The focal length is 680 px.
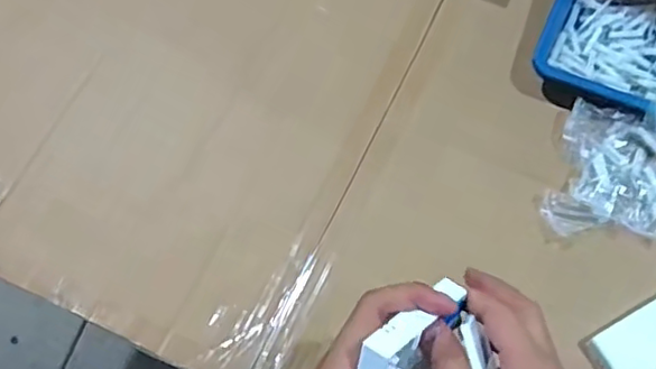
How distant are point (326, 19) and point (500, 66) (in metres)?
0.17

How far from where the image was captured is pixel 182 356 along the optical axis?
21.31 inches

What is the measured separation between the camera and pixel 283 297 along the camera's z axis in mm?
551

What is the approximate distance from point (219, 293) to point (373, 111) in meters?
0.21

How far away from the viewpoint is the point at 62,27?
2.192 ft

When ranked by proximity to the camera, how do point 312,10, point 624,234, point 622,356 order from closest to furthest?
point 622,356 → point 624,234 → point 312,10

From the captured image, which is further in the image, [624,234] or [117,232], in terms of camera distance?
[117,232]

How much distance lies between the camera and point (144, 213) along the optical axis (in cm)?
59.7

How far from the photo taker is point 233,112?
2.074ft

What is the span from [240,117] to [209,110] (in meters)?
0.03

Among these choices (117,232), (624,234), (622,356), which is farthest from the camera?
(117,232)

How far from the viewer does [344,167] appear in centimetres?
59.3

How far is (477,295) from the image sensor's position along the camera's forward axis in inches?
15.43

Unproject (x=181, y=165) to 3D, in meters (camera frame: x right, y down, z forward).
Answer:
(-0.129, -0.016, 0.614)

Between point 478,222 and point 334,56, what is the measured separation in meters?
0.20

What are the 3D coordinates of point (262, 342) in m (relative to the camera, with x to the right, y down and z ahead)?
(-0.051, 0.127, 0.537)

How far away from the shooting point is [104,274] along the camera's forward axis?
0.57m

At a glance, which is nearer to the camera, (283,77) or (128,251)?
(128,251)

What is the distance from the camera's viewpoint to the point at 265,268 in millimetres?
563

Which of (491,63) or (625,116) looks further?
(491,63)

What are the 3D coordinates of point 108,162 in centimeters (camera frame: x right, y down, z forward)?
(-19.3, -1.8, 61.5)

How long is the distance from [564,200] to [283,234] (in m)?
0.24

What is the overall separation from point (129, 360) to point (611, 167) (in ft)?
3.27
